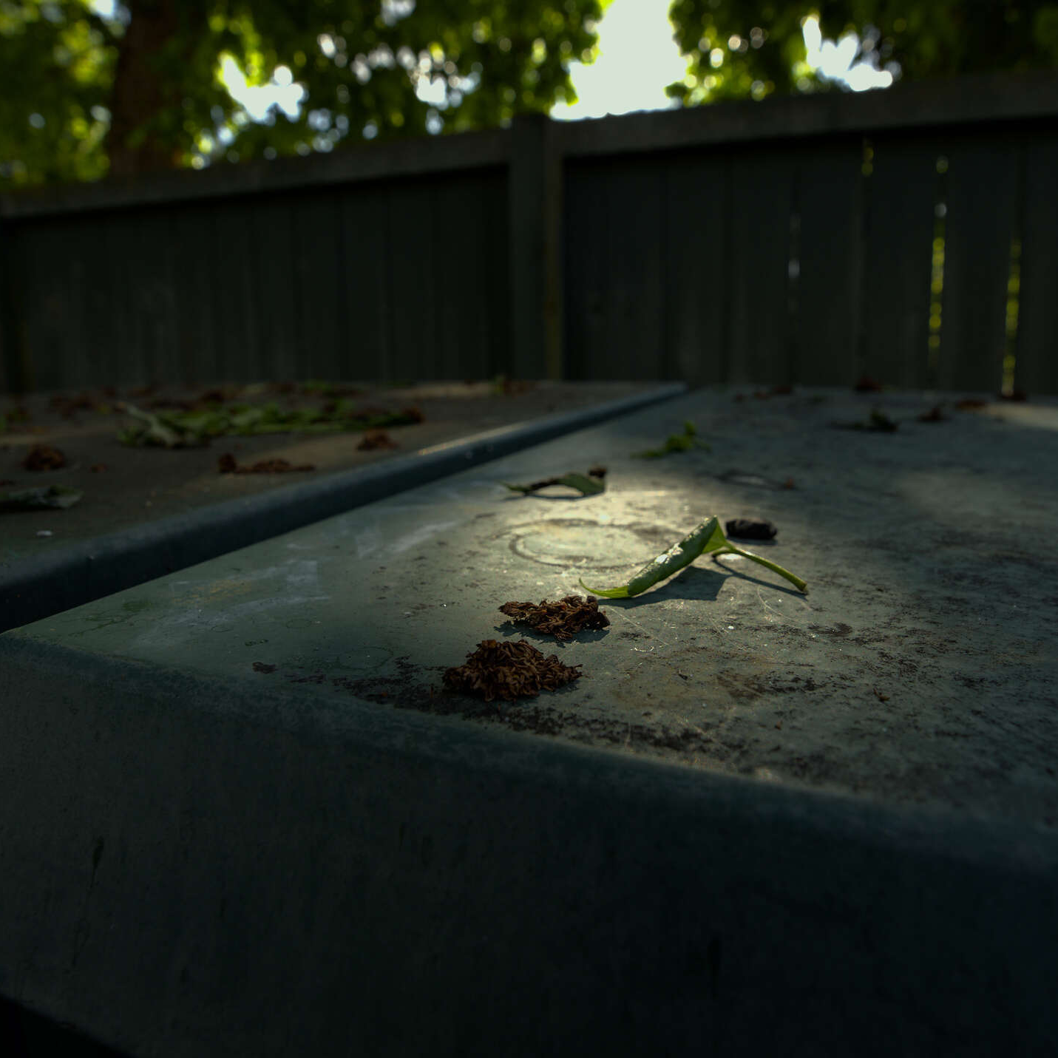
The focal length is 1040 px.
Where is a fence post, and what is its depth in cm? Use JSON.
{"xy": [535, 247], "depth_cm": 250.7}
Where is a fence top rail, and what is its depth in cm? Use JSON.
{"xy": [267, 174], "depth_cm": 285.4}
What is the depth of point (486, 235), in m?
2.67
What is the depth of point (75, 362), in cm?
330.3
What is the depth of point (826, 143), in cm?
234.5
